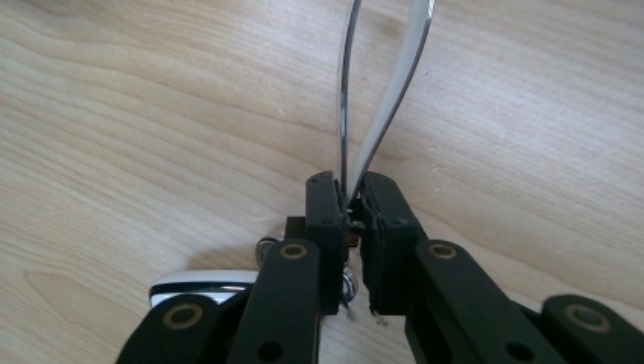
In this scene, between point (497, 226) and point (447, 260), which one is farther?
point (497, 226)

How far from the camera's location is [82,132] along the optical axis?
0.494 feet

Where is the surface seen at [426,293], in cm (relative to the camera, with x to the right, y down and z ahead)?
(2.1, 2.3, 6.7)

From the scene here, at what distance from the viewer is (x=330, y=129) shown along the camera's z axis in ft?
0.435

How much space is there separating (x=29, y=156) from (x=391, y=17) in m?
0.176

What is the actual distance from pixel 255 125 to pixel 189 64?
1.52 inches

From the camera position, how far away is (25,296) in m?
0.168

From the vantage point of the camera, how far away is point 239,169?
0.141 meters

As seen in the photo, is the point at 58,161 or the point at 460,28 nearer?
the point at 460,28

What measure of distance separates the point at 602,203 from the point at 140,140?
187 millimetres

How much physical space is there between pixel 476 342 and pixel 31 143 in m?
0.198

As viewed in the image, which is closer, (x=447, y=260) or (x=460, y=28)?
(x=447, y=260)

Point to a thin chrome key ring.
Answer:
(350, 287)

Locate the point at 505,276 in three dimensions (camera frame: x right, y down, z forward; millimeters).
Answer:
(72, 37, 129)

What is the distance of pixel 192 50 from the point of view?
138mm

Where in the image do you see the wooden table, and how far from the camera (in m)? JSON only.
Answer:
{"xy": [122, 128], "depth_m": 0.147}

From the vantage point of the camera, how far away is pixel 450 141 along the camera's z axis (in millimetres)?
126

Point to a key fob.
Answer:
[198, 287]

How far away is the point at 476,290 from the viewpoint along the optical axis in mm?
60

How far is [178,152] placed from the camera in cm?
14.4
